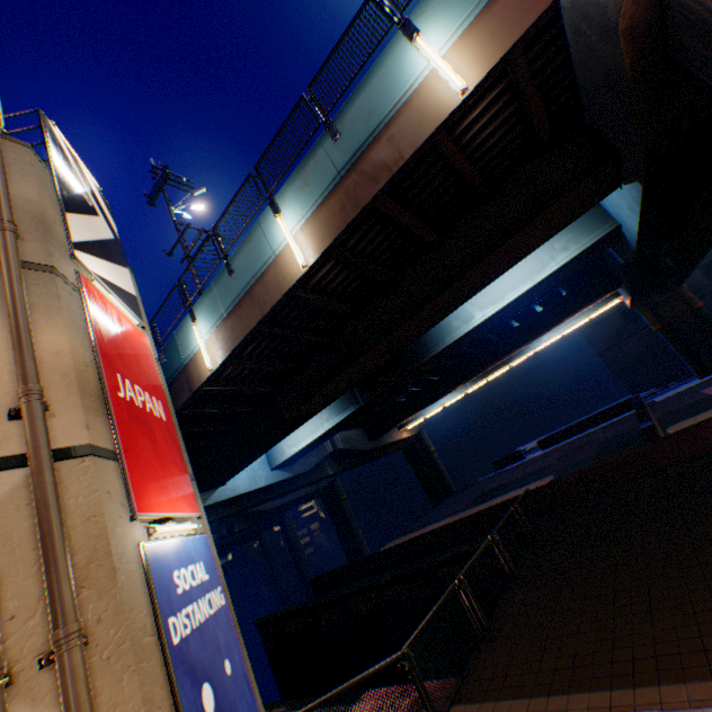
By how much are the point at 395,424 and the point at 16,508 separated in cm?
2891

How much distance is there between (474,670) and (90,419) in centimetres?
778

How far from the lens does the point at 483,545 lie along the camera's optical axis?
31.2 ft

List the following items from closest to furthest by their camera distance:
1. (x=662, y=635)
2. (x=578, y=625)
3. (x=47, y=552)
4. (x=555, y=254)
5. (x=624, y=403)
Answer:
1. (x=47, y=552)
2. (x=662, y=635)
3. (x=578, y=625)
4. (x=555, y=254)
5. (x=624, y=403)

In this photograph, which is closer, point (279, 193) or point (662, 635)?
point (662, 635)

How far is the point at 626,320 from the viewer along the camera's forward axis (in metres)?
39.0

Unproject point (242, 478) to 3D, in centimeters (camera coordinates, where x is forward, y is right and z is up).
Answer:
(2154, -678, -730)

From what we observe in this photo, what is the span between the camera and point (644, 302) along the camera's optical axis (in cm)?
2895

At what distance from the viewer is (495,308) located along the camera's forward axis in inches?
597

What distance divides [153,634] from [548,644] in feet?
20.8

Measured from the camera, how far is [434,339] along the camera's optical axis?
660 inches

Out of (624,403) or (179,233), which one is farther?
(624,403)

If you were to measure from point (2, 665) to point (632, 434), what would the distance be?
82.2 ft

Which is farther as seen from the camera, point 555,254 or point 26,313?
point 555,254

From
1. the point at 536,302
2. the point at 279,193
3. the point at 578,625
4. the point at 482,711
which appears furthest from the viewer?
the point at 536,302

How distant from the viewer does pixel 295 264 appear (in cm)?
963

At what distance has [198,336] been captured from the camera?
479 inches

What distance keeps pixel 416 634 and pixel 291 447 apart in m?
16.7

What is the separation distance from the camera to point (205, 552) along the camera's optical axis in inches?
260

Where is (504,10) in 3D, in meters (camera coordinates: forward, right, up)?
(6.56, 2.69, 6.28)

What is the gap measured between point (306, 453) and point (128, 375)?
18.7 metres

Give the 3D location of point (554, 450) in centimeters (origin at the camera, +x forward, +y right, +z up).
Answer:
(2947, 1621, -766)

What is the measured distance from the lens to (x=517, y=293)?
14647 mm
